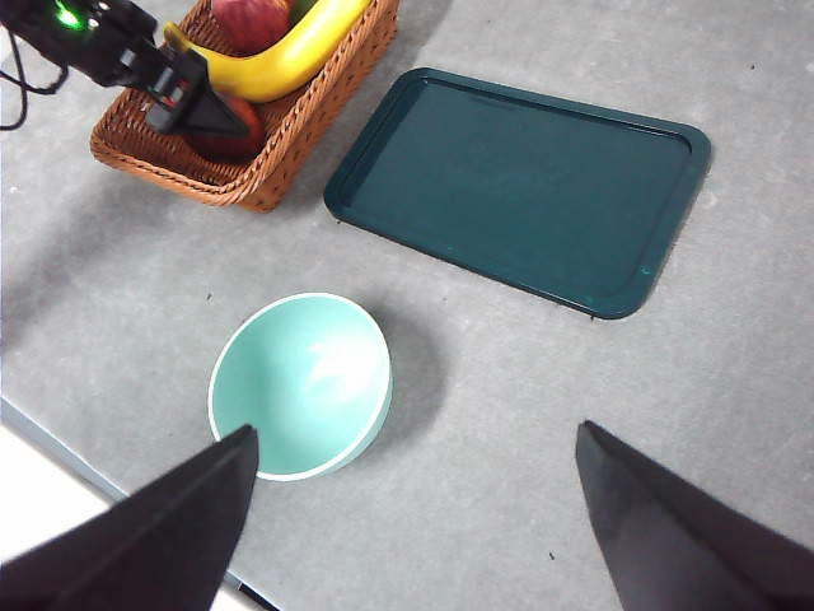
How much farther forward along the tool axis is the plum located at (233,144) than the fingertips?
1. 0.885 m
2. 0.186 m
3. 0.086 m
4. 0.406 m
4. 0.406 m

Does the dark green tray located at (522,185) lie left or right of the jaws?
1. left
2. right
2. right

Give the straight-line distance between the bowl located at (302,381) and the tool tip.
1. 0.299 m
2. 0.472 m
1. 0.299 m

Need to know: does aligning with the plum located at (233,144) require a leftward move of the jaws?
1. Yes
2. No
1. Yes

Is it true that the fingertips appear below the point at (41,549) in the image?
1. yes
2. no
2. no

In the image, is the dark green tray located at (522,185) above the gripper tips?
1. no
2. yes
2. yes

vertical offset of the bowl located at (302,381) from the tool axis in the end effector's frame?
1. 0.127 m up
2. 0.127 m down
2. 0.127 m down

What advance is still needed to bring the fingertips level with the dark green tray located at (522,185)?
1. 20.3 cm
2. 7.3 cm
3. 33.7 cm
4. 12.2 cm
3. 33.7 cm

